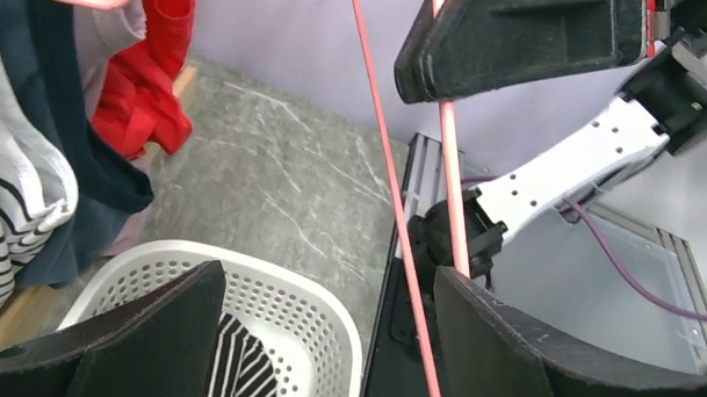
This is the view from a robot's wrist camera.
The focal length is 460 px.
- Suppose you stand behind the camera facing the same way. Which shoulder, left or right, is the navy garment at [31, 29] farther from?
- right
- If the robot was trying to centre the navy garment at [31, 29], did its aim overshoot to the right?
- yes
